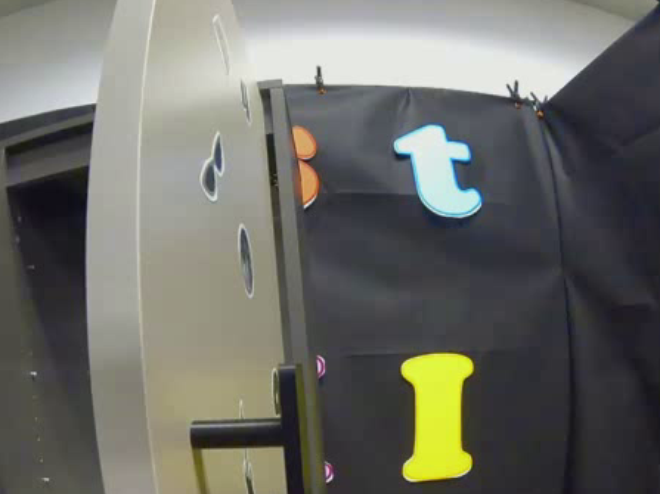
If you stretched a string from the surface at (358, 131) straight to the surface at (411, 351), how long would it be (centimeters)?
Approximately 56.0 cm.
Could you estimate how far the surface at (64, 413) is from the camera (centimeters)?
Approximately 56.0 cm.
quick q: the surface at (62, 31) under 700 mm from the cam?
No.
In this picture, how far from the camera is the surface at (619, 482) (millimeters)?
Approximately 746 mm.
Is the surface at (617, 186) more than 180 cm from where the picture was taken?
No.
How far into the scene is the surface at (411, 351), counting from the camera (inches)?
Approximately 36.6 in.
